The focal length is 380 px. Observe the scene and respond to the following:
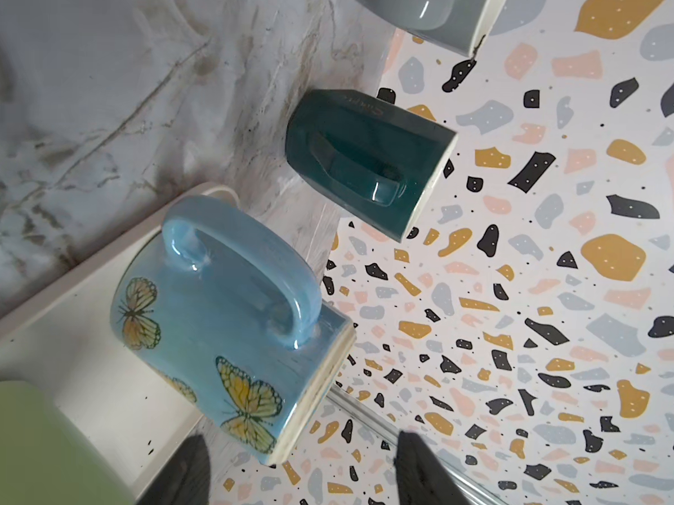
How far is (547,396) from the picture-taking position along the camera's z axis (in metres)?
0.662

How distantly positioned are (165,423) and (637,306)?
0.558m

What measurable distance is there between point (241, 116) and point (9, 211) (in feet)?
0.429

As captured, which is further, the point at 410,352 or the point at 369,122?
the point at 410,352

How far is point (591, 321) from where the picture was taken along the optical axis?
546mm

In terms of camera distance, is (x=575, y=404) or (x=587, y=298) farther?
(x=575, y=404)

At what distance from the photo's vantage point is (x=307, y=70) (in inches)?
10.71

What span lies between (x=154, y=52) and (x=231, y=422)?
0.526 ft

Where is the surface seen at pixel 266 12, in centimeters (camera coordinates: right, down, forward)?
(-3.9, -12.2, 20.1)

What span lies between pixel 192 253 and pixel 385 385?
750mm

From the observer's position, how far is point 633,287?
19.47 inches

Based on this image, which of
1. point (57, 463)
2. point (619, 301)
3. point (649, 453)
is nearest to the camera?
point (57, 463)

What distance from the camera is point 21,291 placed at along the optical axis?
0.144m

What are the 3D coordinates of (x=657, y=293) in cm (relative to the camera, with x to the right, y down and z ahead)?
(37.6, 4.4, 48.5)

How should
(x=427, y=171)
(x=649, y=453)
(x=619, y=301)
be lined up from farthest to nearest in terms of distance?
(x=649, y=453) → (x=619, y=301) → (x=427, y=171)

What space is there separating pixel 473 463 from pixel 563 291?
1.642 feet

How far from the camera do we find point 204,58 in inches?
6.94

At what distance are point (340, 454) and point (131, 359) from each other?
767 millimetres

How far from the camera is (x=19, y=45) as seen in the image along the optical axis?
0.346ft

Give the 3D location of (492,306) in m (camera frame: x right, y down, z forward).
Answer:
(0.235, 0.076, 0.606)

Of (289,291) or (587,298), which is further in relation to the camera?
(587,298)

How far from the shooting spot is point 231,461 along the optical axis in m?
0.750

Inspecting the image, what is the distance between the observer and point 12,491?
11.8cm
